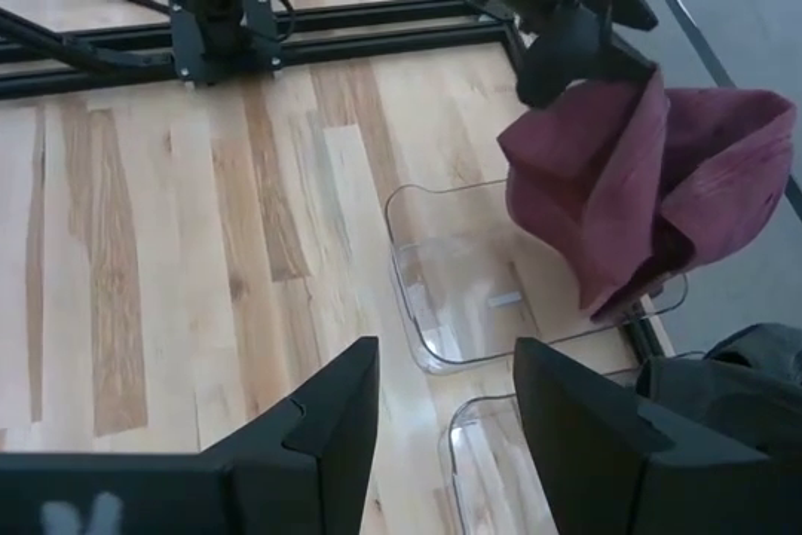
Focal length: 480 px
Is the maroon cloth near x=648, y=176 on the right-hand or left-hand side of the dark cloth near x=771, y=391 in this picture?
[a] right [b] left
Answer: b
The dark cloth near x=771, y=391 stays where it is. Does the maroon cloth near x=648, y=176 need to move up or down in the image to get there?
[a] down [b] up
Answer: a
